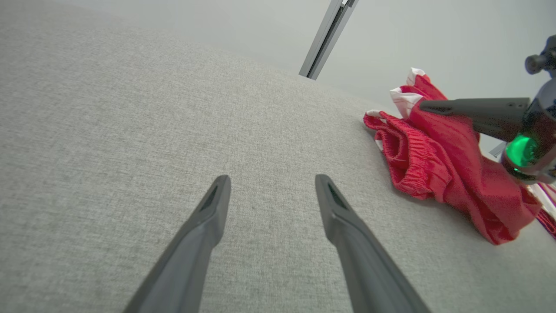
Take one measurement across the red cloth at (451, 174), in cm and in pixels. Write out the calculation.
True size ≈ 16.8 cm
Opposite edges: (404, 118), (506, 241)
Size in the image = √((506 - 404)² + (241 - 118)²) = 160 px
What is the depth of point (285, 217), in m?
0.15
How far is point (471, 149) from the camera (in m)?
0.19
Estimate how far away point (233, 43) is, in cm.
63.5
